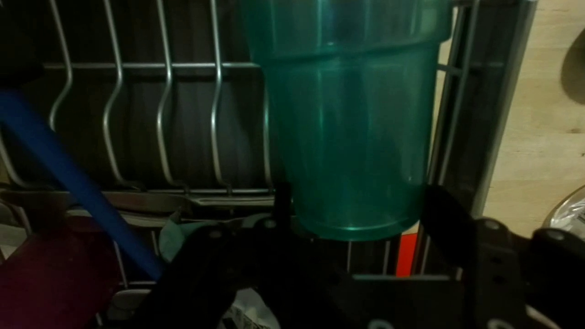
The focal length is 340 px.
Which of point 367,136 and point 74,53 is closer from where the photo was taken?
point 367,136

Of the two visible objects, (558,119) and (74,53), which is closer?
(74,53)

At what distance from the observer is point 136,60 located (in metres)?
0.228

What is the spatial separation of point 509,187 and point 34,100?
39.7cm

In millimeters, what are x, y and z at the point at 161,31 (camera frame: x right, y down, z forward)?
(-88, -88, 221)

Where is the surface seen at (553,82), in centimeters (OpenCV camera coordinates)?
(20.9, -6.7, 27.1)

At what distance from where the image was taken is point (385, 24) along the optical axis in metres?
0.114

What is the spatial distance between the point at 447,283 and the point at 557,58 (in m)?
0.261

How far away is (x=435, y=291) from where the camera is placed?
91mm

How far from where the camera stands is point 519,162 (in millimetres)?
303

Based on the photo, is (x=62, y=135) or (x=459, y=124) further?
(x=62, y=135)

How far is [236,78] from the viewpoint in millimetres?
234

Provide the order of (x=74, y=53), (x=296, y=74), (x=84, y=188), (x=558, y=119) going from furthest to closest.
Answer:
1. (x=558, y=119)
2. (x=74, y=53)
3. (x=84, y=188)
4. (x=296, y=74)

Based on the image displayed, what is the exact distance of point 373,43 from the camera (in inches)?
4.57

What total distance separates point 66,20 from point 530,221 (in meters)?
0.424

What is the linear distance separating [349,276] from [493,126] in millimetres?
117

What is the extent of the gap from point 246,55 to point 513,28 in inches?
5.92

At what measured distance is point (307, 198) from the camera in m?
0.154

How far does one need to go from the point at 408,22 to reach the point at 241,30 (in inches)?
5.27

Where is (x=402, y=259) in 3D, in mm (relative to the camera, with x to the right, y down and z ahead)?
(93, 81, 288)

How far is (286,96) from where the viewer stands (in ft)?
0.444

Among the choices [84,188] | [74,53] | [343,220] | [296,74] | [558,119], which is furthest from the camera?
[558,119]

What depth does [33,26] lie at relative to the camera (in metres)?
0.214
